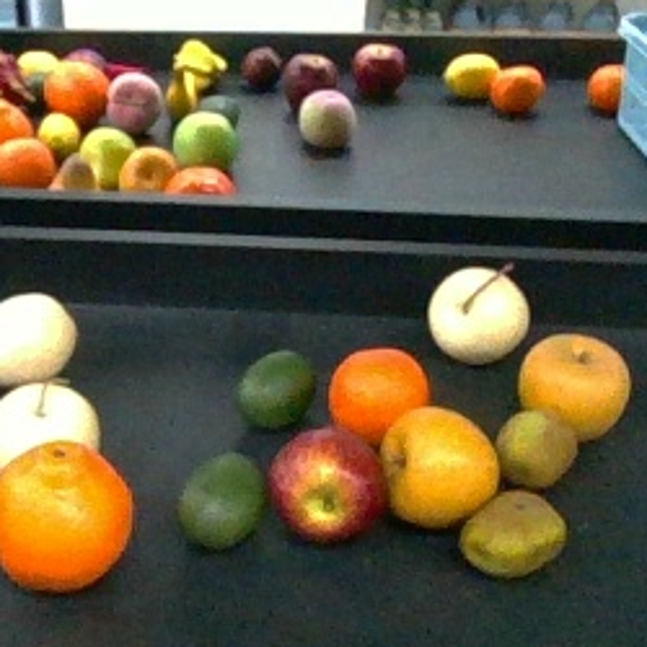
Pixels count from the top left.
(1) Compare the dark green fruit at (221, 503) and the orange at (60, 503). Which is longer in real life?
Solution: orange
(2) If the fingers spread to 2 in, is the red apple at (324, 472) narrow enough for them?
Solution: no
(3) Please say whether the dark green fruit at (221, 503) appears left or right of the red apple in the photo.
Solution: left
